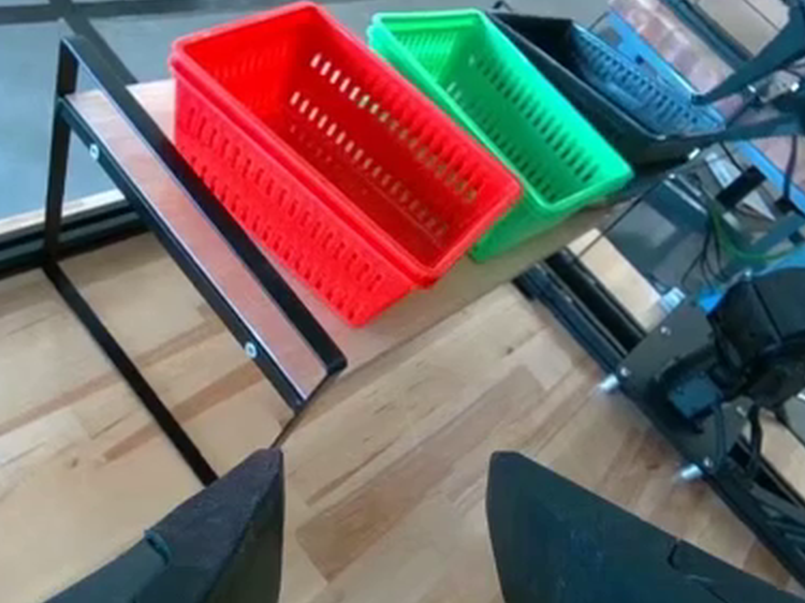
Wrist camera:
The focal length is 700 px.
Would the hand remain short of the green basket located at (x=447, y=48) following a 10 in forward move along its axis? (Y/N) Y
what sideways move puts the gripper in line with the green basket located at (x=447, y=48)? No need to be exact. It comes to 6 cm to the right.
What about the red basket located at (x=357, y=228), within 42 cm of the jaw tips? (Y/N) Y
